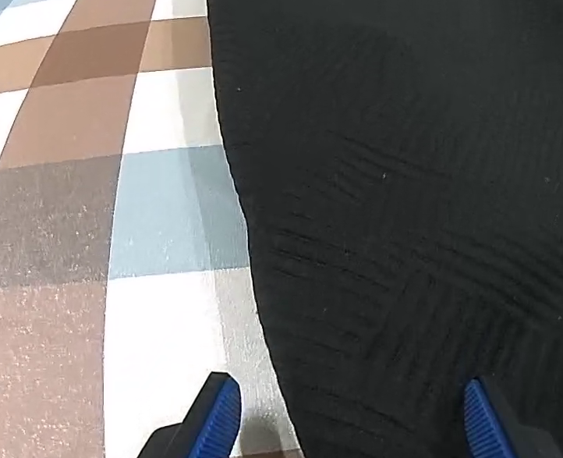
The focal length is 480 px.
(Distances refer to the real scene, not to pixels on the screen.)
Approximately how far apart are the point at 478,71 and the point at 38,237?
23.1cm

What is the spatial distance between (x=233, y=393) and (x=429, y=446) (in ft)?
0.183

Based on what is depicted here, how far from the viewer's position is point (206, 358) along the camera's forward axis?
0.158 meters

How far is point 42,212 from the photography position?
19.7 centimetres

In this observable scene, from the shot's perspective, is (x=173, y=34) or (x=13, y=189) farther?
(x=173, y=34)

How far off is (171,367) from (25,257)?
0.273 feet

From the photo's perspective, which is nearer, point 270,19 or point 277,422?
point 277,422

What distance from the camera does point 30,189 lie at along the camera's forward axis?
0.676 ft

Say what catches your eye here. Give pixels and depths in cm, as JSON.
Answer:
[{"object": "checked tablecloth", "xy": [37, 253], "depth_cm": 18.3}, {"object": "black knit garment", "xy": [465, 204], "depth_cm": 17.4}]

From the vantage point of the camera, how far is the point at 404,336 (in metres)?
0.140

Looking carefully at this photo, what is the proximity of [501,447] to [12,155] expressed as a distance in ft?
0.803

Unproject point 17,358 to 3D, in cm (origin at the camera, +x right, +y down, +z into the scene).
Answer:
(-9.8, 4.4, 15.3)

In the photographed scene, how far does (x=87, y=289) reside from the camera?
173 mm

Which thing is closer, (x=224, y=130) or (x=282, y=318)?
(x=282, y=318)

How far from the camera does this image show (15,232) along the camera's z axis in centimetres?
19.0

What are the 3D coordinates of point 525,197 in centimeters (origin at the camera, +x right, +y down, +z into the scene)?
(9.9, -1.4, 18.0)

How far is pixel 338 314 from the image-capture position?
14.4 centimetres

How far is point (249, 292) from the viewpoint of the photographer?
6.89 inches
